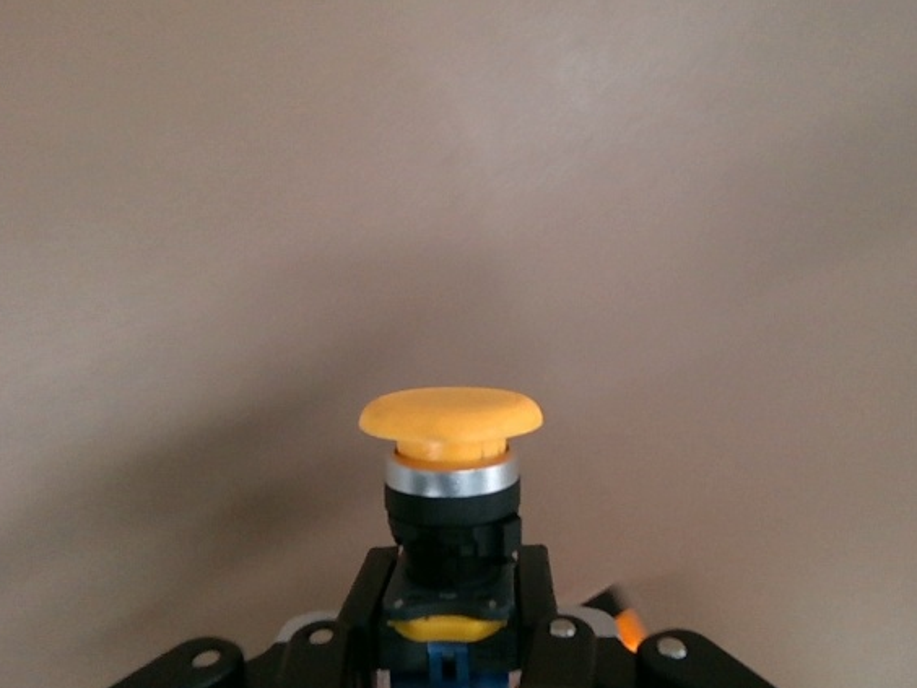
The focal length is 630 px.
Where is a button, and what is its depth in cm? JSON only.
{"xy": [449, 418], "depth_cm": 13.1}
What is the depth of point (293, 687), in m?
0.099
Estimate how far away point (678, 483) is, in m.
0.446
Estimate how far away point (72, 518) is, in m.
0.419
